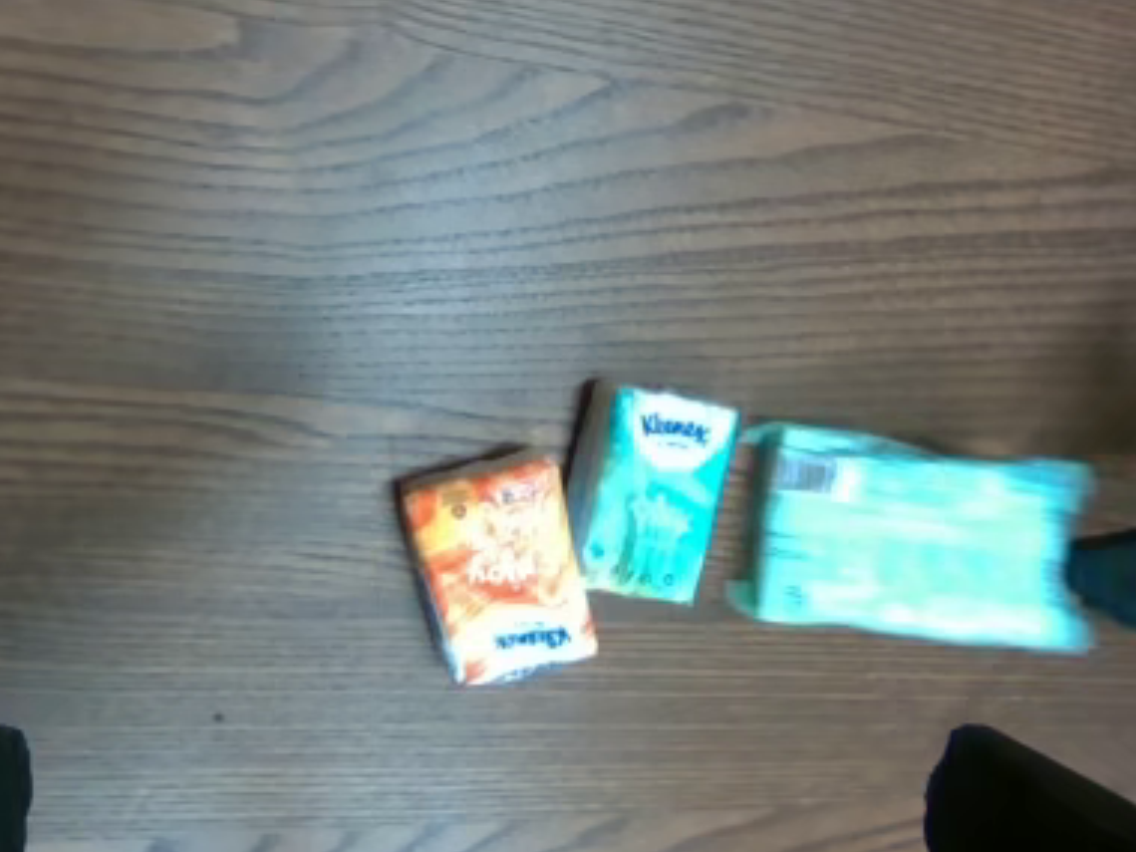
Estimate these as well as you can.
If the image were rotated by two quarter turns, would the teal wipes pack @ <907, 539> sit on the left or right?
left

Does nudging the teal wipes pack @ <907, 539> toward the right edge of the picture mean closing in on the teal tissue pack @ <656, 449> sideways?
no

